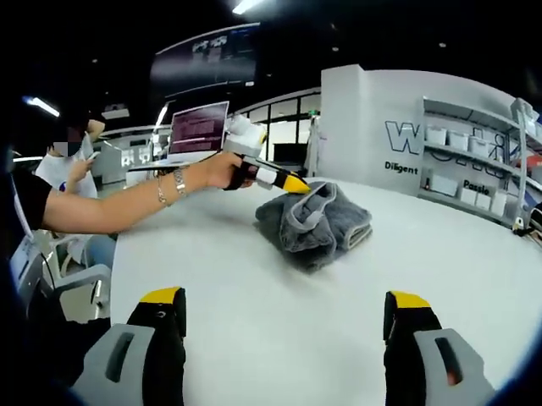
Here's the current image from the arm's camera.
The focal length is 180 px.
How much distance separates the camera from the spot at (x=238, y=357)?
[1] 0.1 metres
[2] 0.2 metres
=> [1] 0.1 metres
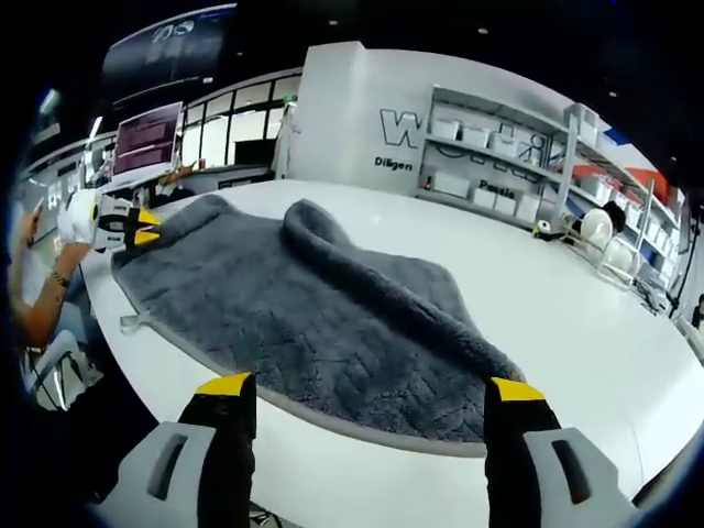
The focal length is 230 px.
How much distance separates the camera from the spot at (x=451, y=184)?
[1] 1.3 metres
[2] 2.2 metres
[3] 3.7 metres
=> [2] 2.2 metres
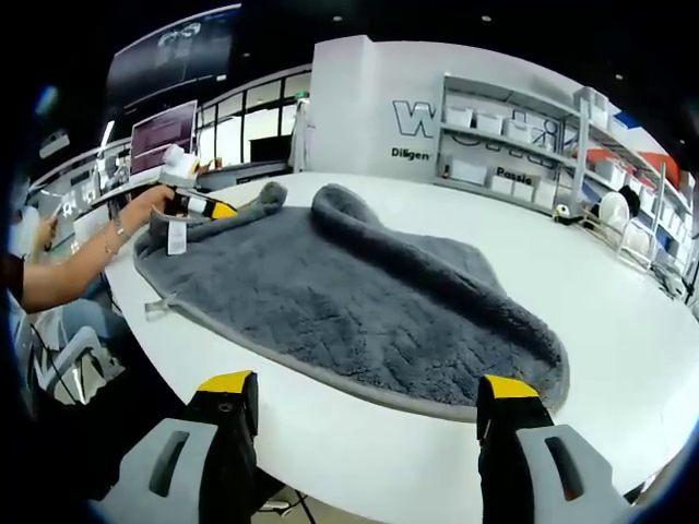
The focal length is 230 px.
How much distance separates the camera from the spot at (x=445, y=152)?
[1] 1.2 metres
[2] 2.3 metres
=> [2] 2.3 metres
